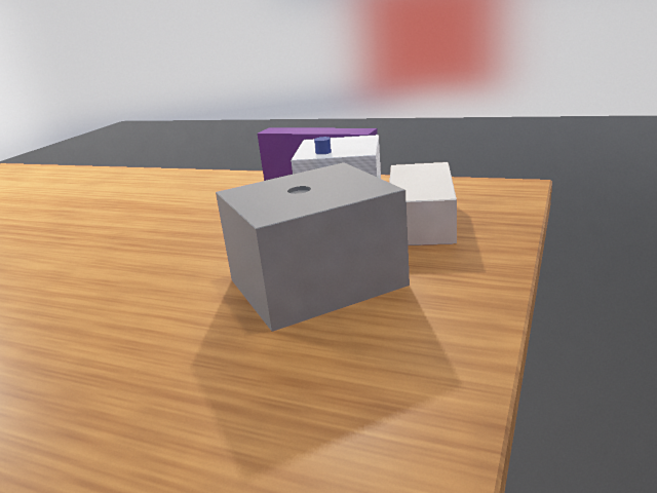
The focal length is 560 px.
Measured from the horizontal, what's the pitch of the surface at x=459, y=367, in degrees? 0
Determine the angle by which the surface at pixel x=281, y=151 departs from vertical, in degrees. 0
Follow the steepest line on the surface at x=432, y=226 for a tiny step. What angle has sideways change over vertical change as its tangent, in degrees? 0
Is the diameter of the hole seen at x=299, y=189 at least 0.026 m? no
